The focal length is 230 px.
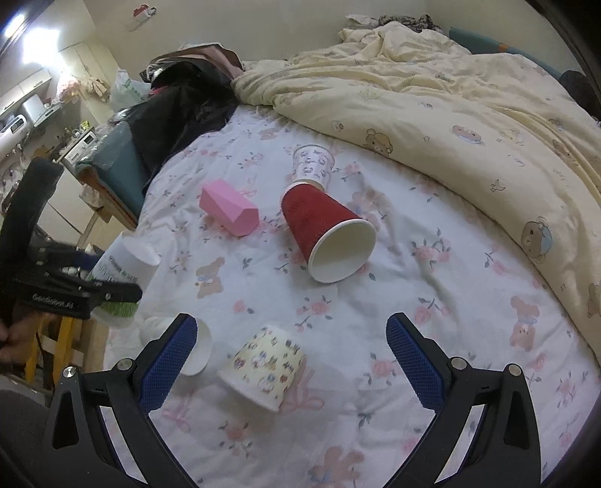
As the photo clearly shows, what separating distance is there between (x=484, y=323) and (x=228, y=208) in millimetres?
368

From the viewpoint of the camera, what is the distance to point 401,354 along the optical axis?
92 millimetres

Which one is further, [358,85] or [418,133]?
[358,85]

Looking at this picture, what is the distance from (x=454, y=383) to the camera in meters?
0.05

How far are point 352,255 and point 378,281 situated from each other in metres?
0.04

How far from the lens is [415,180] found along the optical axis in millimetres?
306

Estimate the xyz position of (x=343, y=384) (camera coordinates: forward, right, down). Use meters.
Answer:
(0.201, 0.053, 0.136)

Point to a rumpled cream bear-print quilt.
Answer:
(469, 113)

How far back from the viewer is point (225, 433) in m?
0.19

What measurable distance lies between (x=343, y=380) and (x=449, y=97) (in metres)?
0.54

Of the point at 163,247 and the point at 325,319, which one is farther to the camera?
the point at 163,247

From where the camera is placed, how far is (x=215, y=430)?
198 millimetres

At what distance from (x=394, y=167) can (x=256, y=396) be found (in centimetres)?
36.5

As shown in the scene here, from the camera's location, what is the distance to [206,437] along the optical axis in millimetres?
192

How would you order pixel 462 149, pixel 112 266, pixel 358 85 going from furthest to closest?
pixel 358 85 > pixel 462 149 > pixel 112 266

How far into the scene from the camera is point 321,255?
23.9 centimetres

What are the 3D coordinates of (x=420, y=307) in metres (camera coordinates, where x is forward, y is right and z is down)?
(0.221, 0.142, 0.064)

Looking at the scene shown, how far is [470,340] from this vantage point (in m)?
0.17
